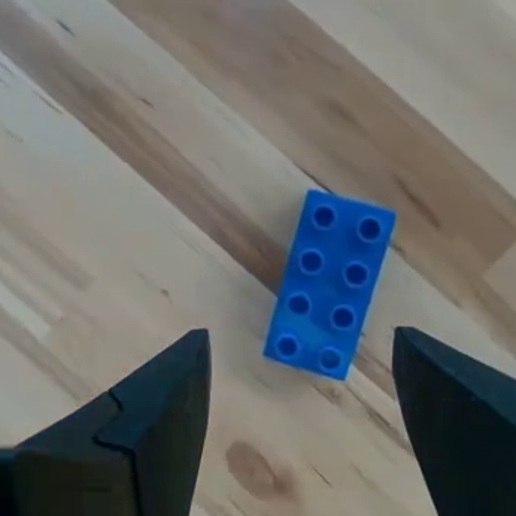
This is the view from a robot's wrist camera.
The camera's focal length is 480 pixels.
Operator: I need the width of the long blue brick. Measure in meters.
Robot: 0.031 meters
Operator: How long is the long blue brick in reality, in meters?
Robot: 0.063 meters
